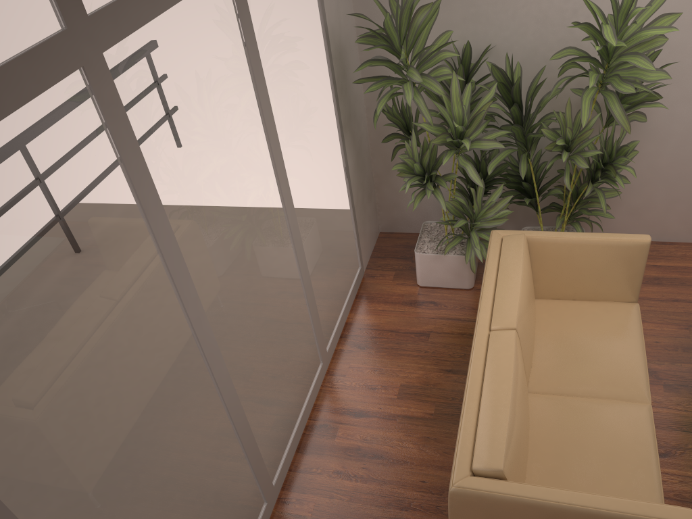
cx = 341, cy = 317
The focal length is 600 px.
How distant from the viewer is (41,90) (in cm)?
152

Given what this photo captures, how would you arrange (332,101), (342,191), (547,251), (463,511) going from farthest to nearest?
(342,191) → (332,101) → (547,251) → (463,511)

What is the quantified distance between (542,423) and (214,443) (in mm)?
1580

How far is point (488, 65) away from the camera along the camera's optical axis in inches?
144

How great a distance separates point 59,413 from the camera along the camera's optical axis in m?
1.68

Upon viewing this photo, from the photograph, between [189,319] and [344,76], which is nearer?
[189,319]

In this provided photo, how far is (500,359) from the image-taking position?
8.91 feet

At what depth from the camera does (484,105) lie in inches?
130

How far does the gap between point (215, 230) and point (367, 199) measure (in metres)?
2.38

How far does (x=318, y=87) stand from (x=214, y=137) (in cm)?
128

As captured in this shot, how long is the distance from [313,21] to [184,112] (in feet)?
4.88

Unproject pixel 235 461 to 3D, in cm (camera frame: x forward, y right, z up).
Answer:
(276, -49, -67)

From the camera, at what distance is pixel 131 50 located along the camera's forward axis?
6.08 ft

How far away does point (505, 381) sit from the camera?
8.57ft

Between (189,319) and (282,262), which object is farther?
(282,262)

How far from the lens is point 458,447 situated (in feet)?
8.01

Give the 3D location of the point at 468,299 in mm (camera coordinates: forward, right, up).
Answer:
(4300, 916, 133)

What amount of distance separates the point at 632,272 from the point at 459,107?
134cm

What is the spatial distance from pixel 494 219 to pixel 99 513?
9.67ft

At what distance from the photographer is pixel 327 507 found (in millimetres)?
3217

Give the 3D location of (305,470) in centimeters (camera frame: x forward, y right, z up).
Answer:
(341, -21, -88)

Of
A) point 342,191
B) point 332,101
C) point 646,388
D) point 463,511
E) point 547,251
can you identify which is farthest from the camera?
point 342,191

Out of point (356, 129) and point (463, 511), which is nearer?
point (463, 511)
